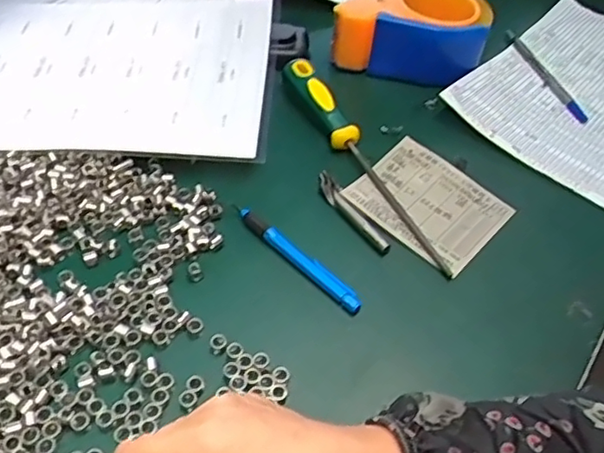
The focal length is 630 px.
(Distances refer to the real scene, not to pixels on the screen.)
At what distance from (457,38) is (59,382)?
430mm

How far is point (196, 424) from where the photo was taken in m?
0.28

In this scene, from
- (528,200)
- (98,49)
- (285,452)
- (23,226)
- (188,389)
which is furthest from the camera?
(98,49)

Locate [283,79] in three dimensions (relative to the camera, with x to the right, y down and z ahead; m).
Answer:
(-0.017, -0.135, 0.578)

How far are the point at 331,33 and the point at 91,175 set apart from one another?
0.27 metres

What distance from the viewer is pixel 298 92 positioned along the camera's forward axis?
56.6cm

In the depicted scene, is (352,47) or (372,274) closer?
(372,274)

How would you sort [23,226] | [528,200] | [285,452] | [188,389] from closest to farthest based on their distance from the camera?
[285,452]
[188,389]
[23,226]
[528,200]

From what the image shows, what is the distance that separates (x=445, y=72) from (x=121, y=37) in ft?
1.04

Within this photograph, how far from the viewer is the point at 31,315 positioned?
0.41 m

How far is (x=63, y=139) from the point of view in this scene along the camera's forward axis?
508mm

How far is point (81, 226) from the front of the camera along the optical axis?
1.521 feet

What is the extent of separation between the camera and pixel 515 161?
21.30 inches

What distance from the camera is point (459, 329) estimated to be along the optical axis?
0.45 meters

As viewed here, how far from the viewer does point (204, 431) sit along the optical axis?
27.8 centimetres

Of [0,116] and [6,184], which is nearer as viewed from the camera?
[6,184]

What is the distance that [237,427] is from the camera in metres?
0.28

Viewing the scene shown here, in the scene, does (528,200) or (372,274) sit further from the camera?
(528,200)

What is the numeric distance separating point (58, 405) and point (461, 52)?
1.487 ft

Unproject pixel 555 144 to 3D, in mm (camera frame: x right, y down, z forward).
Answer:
(226, -73, 559)

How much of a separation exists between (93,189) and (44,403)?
0.559 feet

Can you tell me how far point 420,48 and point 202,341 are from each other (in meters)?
0.36

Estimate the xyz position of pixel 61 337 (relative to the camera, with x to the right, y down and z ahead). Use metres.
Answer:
(-0.154, 0.071, 0.402)
